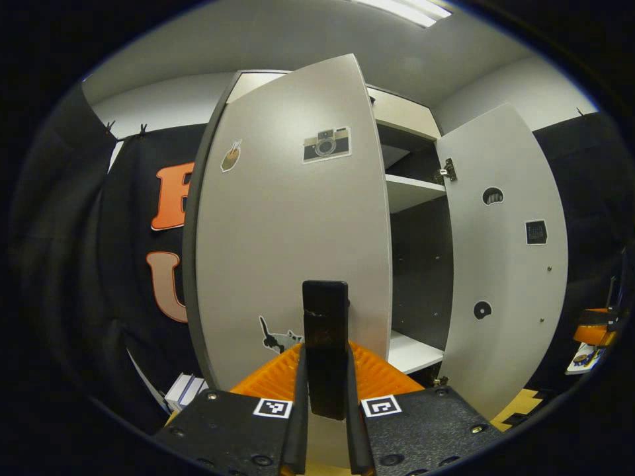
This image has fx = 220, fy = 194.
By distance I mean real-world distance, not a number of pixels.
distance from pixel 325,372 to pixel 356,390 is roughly 5.0 centimetres
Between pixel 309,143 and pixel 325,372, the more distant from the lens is pixel 309,143.
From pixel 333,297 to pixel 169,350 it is 84.7 centimetres.
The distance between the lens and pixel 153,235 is 56.6 centimetres.
